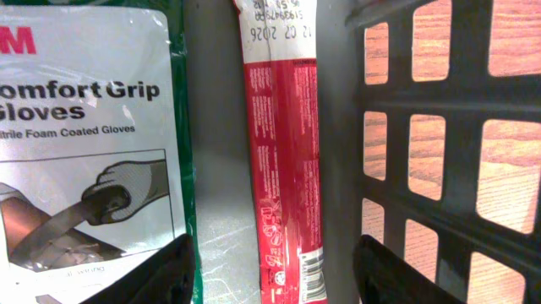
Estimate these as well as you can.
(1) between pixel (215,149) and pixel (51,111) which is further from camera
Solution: pixel (215,149)
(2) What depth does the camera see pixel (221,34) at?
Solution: 0.107 m
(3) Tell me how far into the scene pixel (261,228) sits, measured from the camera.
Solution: 0.124 m
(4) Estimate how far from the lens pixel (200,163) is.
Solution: 0.114 m
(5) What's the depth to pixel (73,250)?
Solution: 0.097 m
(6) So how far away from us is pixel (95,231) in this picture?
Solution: 0.099 m
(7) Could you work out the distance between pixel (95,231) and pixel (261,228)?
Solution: 0.065 m
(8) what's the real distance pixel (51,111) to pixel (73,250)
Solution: 0.049 m
